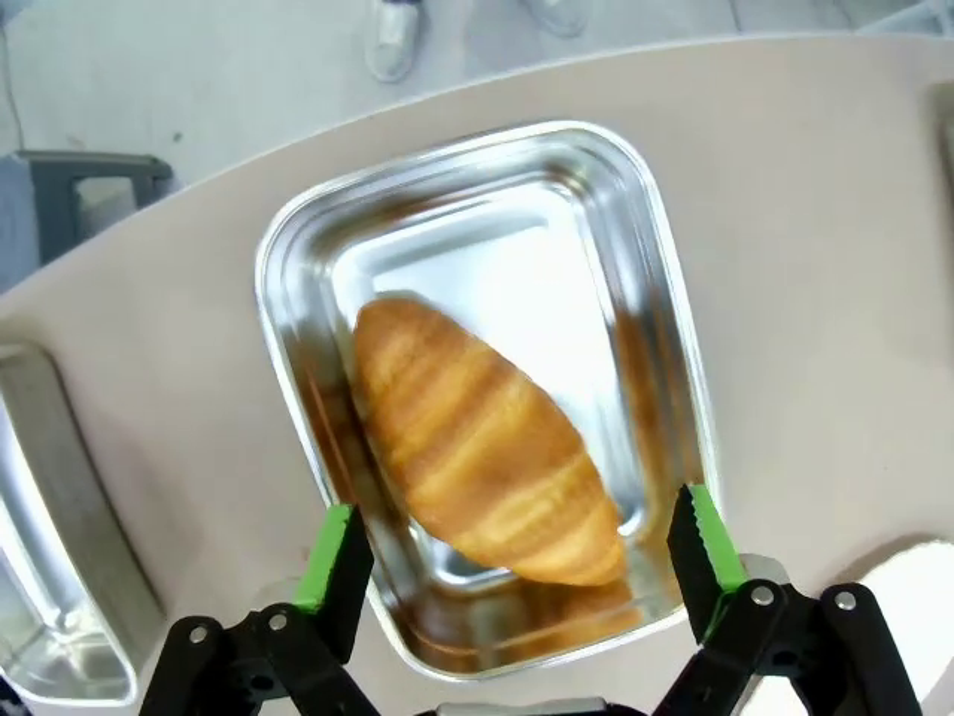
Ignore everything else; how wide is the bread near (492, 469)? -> Probably around 6.4 cm.
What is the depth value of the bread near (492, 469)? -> About 17.9 cm.
